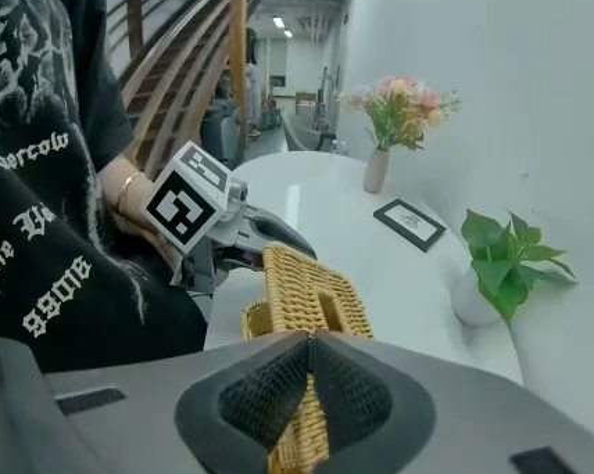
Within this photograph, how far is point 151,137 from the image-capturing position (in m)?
1.136

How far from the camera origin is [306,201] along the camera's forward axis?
549 millimetres

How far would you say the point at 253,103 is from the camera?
329.0 cm

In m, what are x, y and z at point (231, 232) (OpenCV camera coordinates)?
(-0.064, -0.004, 0.201)

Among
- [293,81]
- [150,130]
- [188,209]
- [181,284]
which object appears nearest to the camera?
[188,209]

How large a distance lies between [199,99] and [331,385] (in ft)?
7.682

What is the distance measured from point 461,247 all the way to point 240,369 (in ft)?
1.839

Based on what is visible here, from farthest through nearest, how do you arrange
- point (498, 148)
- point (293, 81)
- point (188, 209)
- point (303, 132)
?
point (293, 81) > point (303, 132) > point (498, 148) > point (188, 209)

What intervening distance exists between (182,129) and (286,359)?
2010mm

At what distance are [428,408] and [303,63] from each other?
543.1 cm

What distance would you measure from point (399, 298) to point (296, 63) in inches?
207.90

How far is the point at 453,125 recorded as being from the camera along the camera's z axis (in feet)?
1.493

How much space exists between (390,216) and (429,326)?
10.85 inches

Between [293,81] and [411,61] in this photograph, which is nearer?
[411,61]

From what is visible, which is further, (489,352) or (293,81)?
(293,81)

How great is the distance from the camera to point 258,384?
0.222 ft

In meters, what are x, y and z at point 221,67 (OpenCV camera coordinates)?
(-0.961, -2.066, 2.078)

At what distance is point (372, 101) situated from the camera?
414mm

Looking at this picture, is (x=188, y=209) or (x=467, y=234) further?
(x=467, y=234)

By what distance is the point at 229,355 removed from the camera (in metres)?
0.075

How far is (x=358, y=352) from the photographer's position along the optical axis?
8.1cm

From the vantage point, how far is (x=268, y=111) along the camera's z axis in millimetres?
3746

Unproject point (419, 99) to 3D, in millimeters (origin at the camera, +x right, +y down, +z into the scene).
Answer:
(243, -276, 333)
